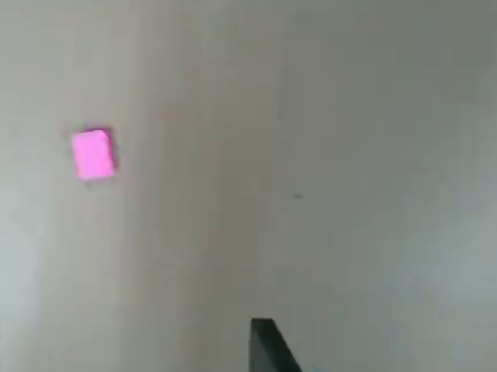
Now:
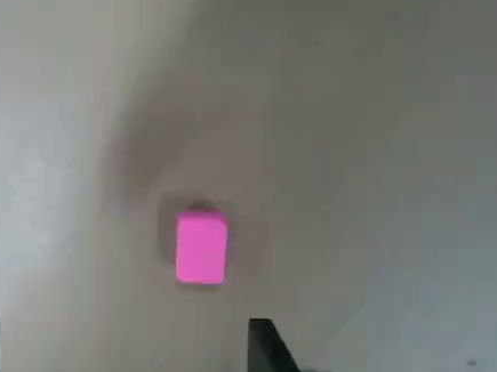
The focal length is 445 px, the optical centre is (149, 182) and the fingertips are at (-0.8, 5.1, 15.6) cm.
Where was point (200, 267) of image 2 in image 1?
[94, 166]
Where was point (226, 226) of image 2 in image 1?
[105, 133]
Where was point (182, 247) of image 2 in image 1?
[79, 155]
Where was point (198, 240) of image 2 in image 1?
[88, 147]
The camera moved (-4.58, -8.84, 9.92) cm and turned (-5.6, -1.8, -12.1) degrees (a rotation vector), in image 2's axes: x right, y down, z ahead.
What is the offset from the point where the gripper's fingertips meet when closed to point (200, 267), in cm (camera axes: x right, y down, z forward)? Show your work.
In image 1: (94, 166)
Lens distortion: small
Corrected for the turn = (94, 166) rotated by (5.6, 1.8, 12.1) degrees = (117, 113)
Parallax in y = 113 - 267 = -154 px
Pixels from centre = 113 - 182 = -69 px
Depth = (focal length * move down - pixels from centre * move ahead) / parallax = (445 * (-8.84) - (-69) * 9.92) / (-154) = (-3933.8 - (-684.48)) / (-154) = -3249.32 / (-154) = 21.1 cm
Right of the camera = (x - centre x) * depth / focal length = (200 - 149) * 21.1 / 445 = 2.4 cm
Down from the camera = (y - centre y) * depth / focal length = (267 - 182) * 21.1 / 445 = 4.0 cm
Offset = (right, down, depth) - fingertips = (2.4, 4.0, 21.1) - (-0.8, 5.1, 15.6) = (3.2, -1.1, 5.5) cm
Between the fingers? no
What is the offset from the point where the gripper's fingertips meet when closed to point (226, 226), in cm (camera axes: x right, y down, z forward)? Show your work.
In image 1: (105, 133)
Lens distortion: small
Corrected for the turn = (105, 133) rotated by (5.6, 1.8, 12.1) degrees = (134, 82)
Parallax in y = 82 - 226 = -144 px
Pixels from centre = 82 - 182 = -100 px
Depth = (focal length * move down - pixels from centre * move ahead) / parallax = (445 * (-8.84) - (-100) * 9.92) / (-144) = (-3933.8 - (-992)) / (-144) = -2941.8 / (-144) = 20.4 cm
Right of the camera = (x - centre x) * depth / focal length = (226 - 149) * 20.4 / 445 = 3.5 cm
Down from the camera = (y - centre y) * depth / focal length = (226 - 182) * 20.4 / 445 = 2.0 cm
Offset = (right, down, depth) - fingertips = (3.5, 2.0, 20.4) - (-0.8, 5.1, 15.6) = (4.3, -3.1, 4.8) cm
Between the fingers? no
